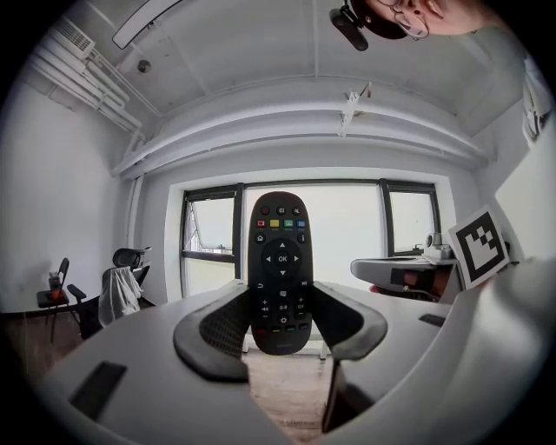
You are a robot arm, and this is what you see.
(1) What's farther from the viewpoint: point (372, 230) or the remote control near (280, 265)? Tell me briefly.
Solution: Point (372, 230) is further.
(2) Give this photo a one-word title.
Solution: Remote
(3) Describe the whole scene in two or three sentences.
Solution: A fisheye view shows a gripper holding a black remote control upright in a room with pale walls and exposed pipes near the ceiling. Behind it are wide, dark-framed windows, with chairs on the left and a desk on the right. Part of a person's face with glasses appears at the top right, and a black-and-white square marker is visible on the right.
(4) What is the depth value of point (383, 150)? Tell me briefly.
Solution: Roughly 1.02 metres from the viewpoint.
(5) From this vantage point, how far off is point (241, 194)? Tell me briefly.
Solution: I'd say 1.45 metres.
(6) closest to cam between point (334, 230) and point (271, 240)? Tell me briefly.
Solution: It looks like point (271, 240) is nearer.
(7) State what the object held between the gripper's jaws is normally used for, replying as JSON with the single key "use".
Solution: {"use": "operating a TV or similar device from a distance"}
